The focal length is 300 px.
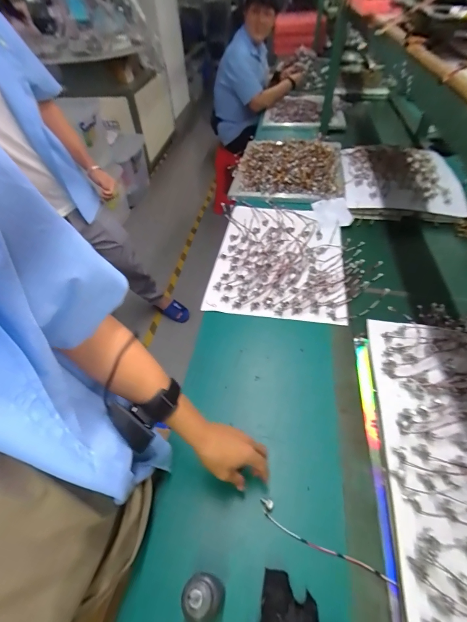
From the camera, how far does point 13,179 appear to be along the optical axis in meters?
0.209

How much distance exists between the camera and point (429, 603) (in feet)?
1.123

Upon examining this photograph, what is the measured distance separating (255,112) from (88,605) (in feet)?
6.343

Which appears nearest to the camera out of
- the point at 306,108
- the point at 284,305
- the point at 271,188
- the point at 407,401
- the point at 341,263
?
the point at 407,401

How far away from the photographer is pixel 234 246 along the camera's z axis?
0.890 m

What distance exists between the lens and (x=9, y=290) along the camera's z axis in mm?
207

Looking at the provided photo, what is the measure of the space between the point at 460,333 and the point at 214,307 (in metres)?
0.515

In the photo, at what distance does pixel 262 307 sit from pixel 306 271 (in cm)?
17.4

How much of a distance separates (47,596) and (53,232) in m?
0.317

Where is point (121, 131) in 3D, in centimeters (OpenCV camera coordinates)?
(-84.9, -136.0, 229.2)

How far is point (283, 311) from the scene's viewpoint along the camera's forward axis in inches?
28.63

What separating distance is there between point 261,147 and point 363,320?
857mm

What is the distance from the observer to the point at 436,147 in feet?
3.928

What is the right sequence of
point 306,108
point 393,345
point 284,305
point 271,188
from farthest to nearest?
point 306,108
point 271,188
point 284,305
point 393,345

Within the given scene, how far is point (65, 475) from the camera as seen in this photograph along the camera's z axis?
25.4 centimetres

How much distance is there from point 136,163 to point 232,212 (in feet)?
5.481

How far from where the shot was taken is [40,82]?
2.856 ft

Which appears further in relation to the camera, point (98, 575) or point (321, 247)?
point (321, 247)

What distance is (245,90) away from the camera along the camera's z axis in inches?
63.41

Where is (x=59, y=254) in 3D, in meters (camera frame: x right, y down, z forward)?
(-0.145, -0.047, 0.252)

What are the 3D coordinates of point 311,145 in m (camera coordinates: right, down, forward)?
(0.292, -0.620, 1.131)

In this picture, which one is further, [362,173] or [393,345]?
[362,173]
